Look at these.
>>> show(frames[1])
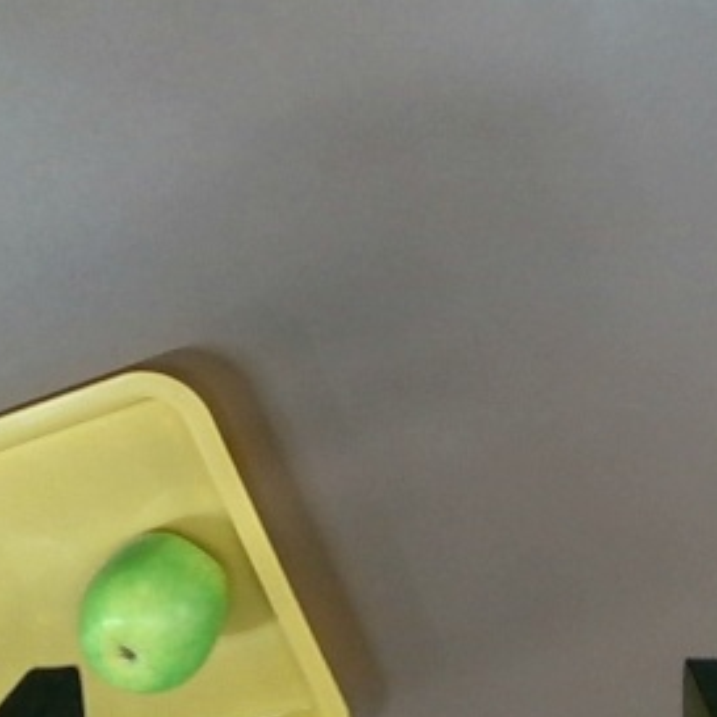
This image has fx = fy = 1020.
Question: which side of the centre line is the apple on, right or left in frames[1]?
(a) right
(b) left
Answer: b

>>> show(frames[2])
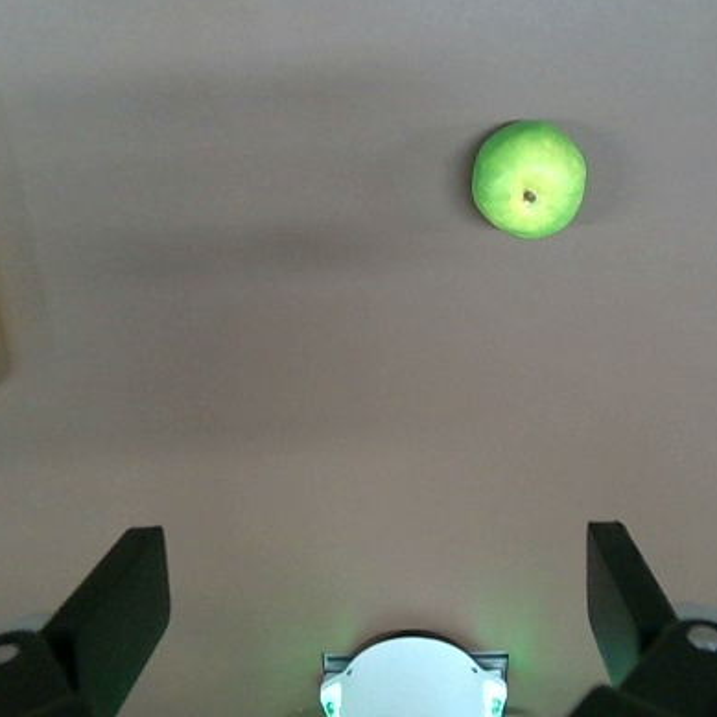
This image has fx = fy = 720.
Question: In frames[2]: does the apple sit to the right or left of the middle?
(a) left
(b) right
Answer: b

